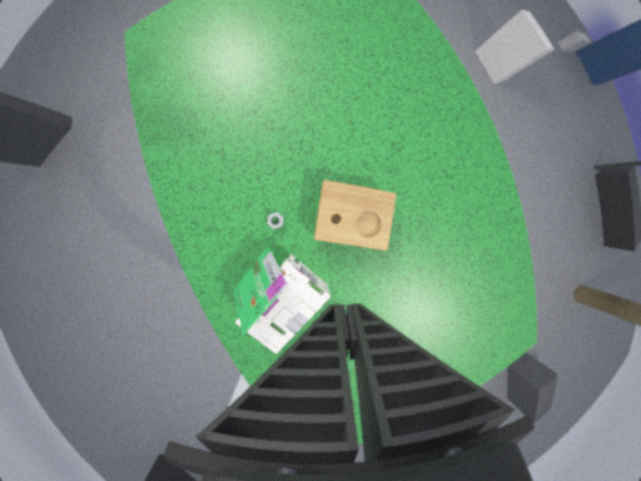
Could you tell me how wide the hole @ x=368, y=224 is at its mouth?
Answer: 3cm
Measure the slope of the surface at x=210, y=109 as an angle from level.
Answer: 0°
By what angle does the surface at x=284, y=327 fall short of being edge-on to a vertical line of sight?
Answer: 90°
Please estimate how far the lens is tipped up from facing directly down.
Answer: 6°
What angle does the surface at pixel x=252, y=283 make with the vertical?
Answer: 26°
